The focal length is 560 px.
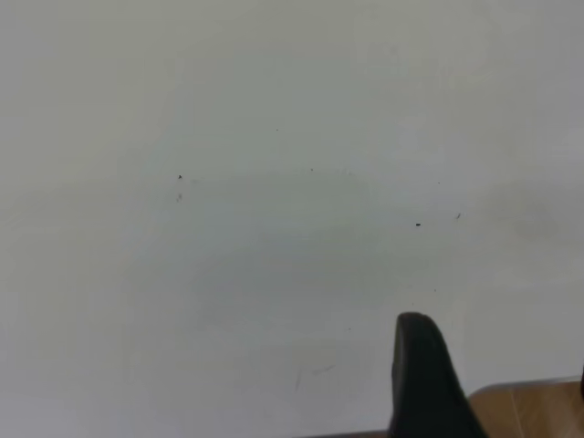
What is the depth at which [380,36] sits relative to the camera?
56.0 cm

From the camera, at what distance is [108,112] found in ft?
1.744

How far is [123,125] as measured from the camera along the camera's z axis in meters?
0.525

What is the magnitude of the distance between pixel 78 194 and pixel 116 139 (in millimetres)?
63

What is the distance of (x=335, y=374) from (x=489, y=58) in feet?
1.108

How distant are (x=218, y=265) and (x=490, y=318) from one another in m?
0.219

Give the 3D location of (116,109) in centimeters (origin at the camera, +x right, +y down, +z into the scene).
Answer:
(-17.2, -11.0, 53.3)

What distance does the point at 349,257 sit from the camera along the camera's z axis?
460 mm

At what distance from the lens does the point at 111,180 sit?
500 millimetres

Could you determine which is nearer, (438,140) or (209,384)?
(209,384)

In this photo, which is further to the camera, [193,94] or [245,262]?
[193,94]

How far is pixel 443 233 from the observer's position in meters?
0.466

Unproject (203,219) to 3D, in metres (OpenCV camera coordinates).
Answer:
(-0.081, -0.005, 0.480)

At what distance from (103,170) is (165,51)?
0.469 ft

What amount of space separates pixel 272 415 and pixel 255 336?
0.060 m

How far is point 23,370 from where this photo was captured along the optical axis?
430mm

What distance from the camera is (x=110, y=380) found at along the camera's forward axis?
42.4 cm

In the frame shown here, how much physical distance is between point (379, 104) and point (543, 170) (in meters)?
0.156

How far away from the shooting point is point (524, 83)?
0.530 meters

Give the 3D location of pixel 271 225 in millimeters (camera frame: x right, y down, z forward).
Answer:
(-23, 0, 475)

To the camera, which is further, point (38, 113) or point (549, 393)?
point (38, 113)
